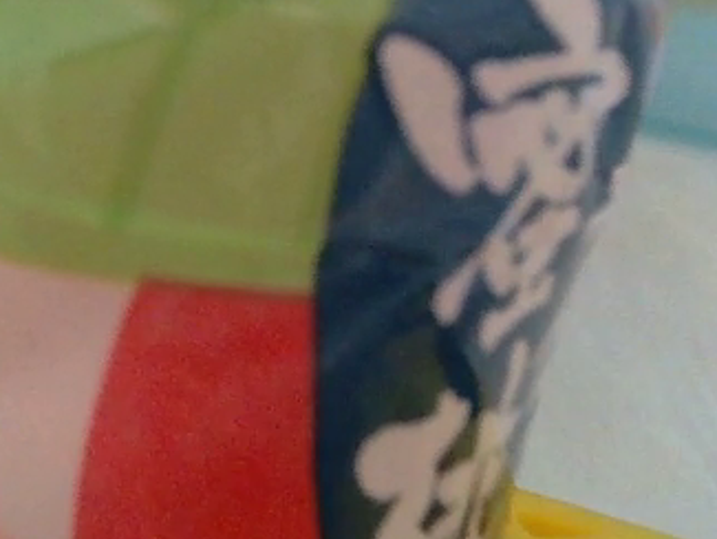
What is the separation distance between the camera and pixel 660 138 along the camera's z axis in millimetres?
571

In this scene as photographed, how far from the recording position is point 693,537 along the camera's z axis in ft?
1.368

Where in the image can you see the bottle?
(188,222)

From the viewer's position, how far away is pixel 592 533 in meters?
0.082

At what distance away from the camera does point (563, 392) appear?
45.9 centimetres

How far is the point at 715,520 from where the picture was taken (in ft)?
1.383

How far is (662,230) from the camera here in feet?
1.687

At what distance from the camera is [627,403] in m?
0.455

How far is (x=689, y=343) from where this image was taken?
0.473 meters
